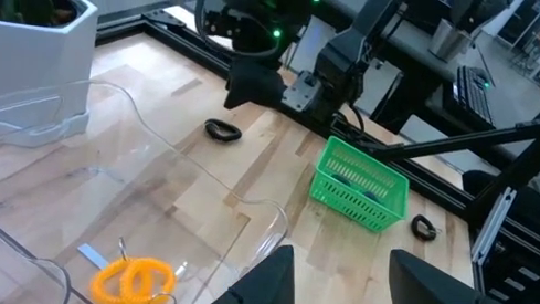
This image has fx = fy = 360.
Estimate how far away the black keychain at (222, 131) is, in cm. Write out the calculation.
Actual size ≈ 5.6 cm
Endpoints: (205, 126), (240, 137)
Size in the image = sqrt((240 - 205)^2 + (137 - 126)^2) = 37 px
Depth = focal length * actual size / size in the image = 360 * 5.6 / 37 = 54.5 cm
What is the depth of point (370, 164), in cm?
60.5
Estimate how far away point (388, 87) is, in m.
0.96
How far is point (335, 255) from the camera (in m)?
0.49
